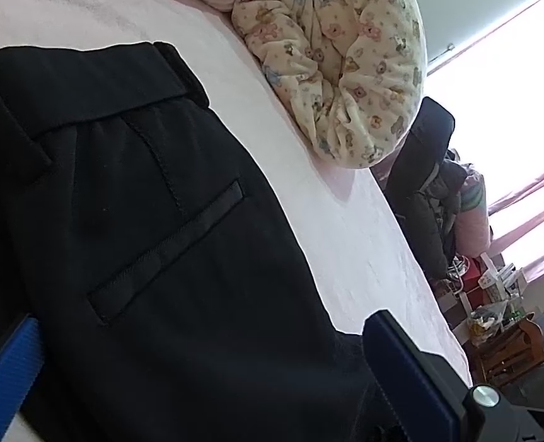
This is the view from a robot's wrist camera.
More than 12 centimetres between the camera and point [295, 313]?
Yes
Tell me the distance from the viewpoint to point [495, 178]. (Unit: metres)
Around 2.176 metres
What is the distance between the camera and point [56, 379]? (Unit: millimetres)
Around 105 millimetres
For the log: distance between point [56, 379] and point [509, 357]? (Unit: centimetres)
Around 231.5 centimetres
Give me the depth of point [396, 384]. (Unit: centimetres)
Around 9.3 centimetres
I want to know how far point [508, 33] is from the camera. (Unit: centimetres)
Around 192.0 centimetres
